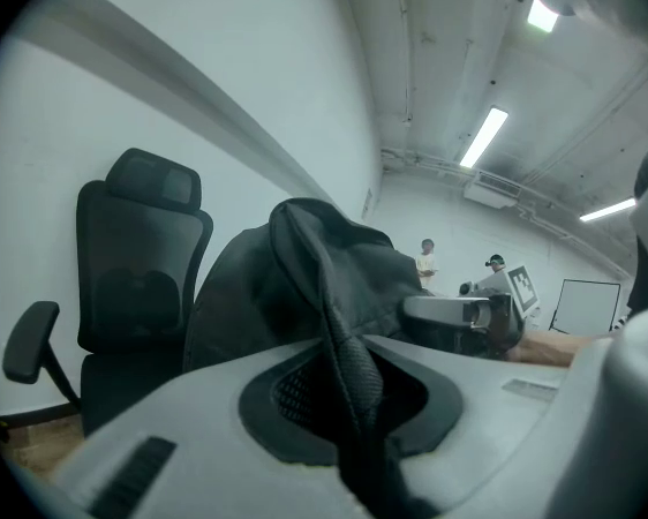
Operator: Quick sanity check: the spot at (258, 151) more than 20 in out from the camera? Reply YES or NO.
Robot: YES
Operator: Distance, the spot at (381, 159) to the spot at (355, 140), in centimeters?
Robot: 182.5 cm
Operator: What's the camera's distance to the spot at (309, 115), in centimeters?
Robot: 100.0 cm
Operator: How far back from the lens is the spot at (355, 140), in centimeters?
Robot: 182.3 cm
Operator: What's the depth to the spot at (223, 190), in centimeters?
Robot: 85.1 cm
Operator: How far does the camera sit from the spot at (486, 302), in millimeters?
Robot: 139 mm
